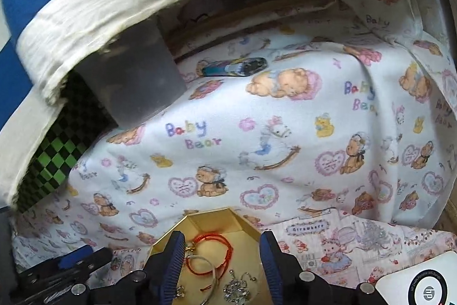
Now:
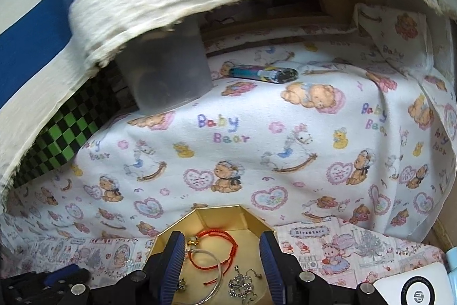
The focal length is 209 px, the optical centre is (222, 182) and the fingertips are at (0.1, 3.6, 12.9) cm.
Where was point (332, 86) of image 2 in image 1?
[304, 69]
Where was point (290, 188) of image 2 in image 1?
[279, 184]
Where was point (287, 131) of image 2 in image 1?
[259, 127]
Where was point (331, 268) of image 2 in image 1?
[332, 266]
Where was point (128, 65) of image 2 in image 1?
[96, 86]
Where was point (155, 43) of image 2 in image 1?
[115, 61]
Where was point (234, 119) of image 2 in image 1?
[201, 123]
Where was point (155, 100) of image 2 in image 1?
[127, 115]
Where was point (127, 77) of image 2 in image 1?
[99, 96]
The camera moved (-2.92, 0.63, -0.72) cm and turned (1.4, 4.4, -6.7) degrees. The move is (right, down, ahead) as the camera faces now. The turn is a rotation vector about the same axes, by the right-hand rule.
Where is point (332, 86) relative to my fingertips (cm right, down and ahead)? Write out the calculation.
Same point in image 1: (304, 69)
Lens distortion: too large to triangulate
Depth ≈ 12.8 cm
Right of the camera ≈ 8.2 cm
Down from the camera ≈ -7.1 cm
Offset = (right, down, depth) − fingertips = (8.2, -7.1, 12.8) − (0.1, 3.6, 12.9) = (8.1, -10.7, -0.1) cm
Between the fingers? no
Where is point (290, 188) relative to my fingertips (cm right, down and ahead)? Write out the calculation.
Same point in image 1: (279, 184)
Lens distortion: small
Corrected for the turn = (279, 184) rotated by (-1.4, -4.4, 6.7) degrees = (261, 195)
Shift in x = 261 − 290 = -29 px
Pixels from centre = 261 − 222 = 39 px
Depth = (focal length × move right − pixels from centre × move ahead) / shift = (209 × (-2.92) − 39 × (-0.72)) / (-29) = (-610.28 − (-28.08)) / (-29) = -582.2 / (-29) = 20.1 cm
Right of the camera ≈ 6.8 cm
Down from the camera ≈ 0.6 cm
Offset = (right, down, depth) − fingertips = (6.8, 0.6, 20.1) − (0.1, 3.6, 12.9) = (6.7, -3.0, 7.2) cm
Between the fingers? no
